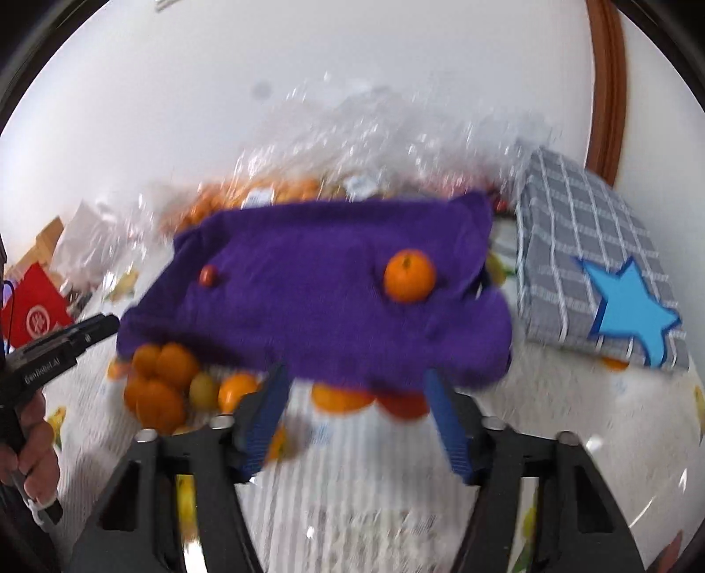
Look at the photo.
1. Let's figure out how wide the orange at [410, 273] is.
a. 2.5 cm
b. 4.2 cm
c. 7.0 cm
b.
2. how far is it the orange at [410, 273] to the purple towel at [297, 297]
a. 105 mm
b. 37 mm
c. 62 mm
a.
